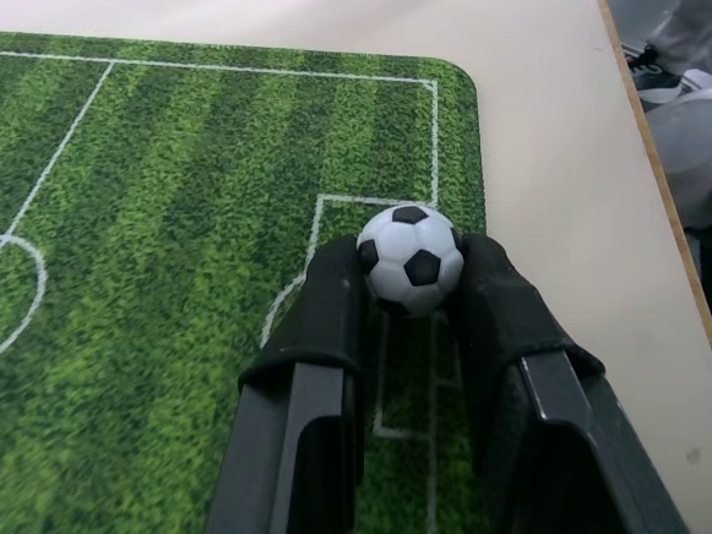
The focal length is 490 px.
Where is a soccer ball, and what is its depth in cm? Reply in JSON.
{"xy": [411, 260], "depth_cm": 8.4}
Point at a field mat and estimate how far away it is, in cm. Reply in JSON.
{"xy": [164, 252], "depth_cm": 11.3}
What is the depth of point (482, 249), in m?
0.09
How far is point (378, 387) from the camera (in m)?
0.09
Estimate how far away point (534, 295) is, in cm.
7.3
